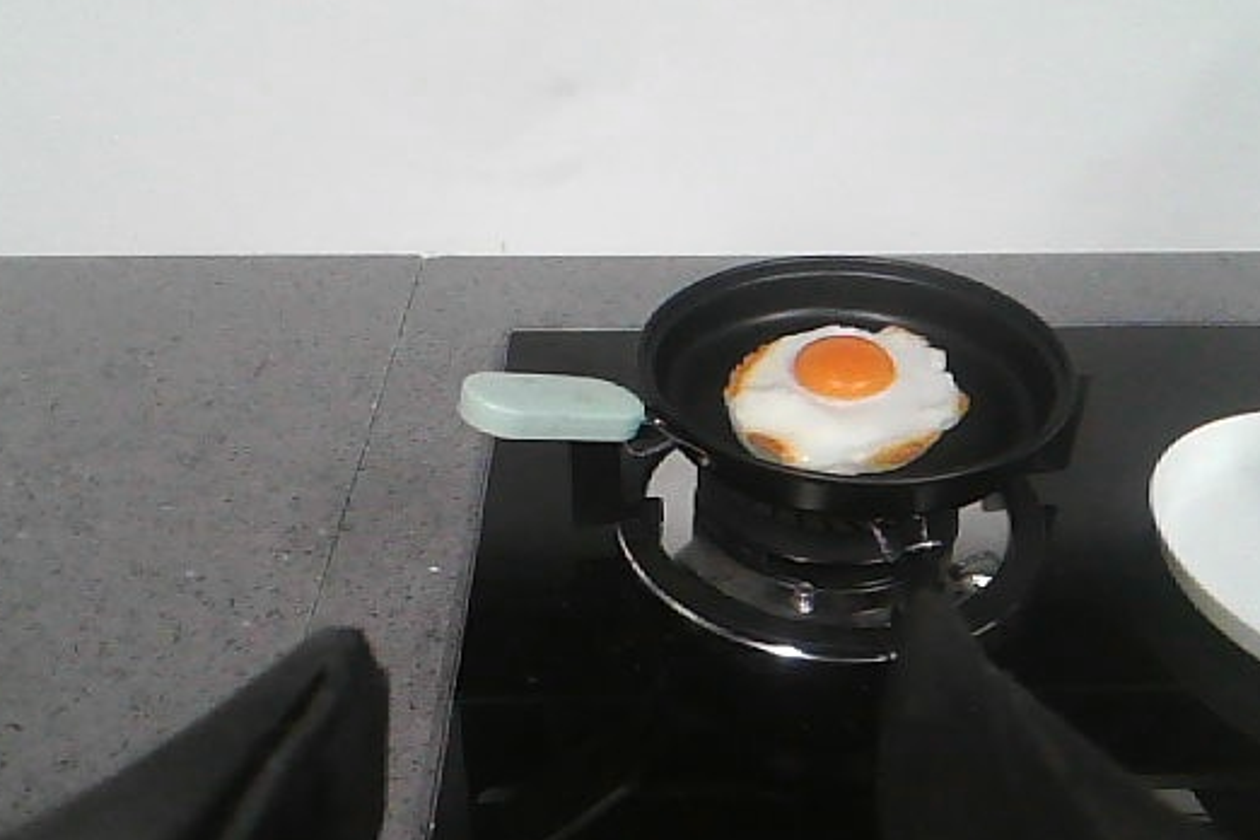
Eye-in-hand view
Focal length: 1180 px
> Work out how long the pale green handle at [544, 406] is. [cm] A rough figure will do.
6 cm
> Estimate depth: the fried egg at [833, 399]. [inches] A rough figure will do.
18 in
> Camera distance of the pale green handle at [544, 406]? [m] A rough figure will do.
0.38 m
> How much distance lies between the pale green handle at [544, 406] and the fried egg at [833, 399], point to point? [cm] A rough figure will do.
13 cm
